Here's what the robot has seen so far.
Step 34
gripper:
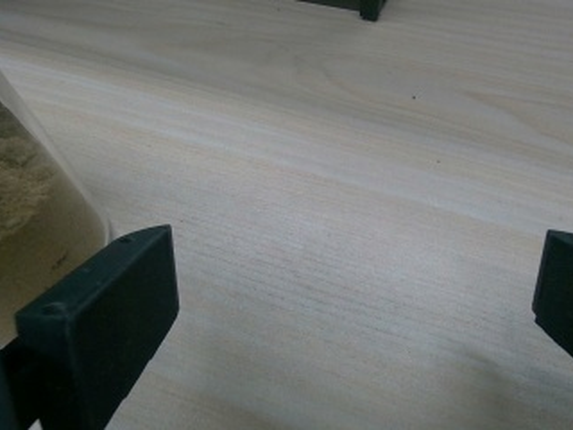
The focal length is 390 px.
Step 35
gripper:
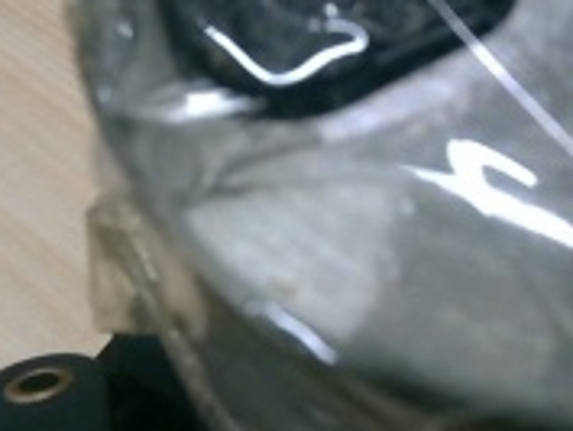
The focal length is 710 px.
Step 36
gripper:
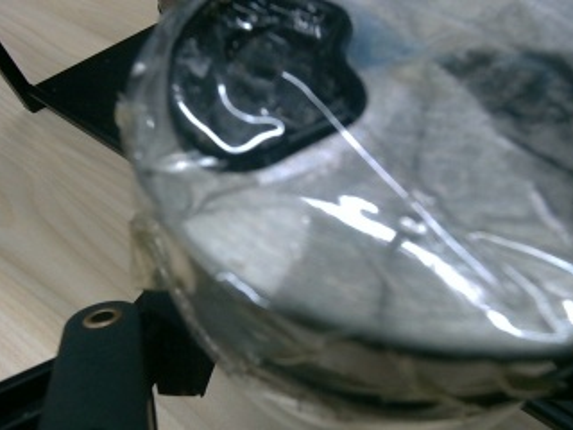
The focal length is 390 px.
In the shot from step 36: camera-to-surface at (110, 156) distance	26.3 cm
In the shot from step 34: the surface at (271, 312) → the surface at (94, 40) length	22.1 cm
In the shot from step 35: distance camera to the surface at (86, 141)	17.4 cm
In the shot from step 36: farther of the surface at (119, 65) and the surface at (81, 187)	the surface at (119, 65)
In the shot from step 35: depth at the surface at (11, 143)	17.6 cm
